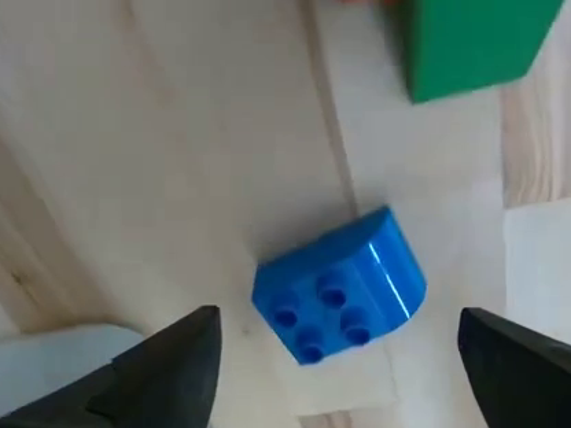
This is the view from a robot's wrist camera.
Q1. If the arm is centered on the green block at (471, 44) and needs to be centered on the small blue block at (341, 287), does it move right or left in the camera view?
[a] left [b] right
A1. a

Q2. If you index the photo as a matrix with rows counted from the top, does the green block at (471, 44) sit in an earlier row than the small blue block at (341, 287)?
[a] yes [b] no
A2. a

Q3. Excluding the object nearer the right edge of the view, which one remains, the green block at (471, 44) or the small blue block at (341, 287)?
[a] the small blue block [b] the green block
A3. a

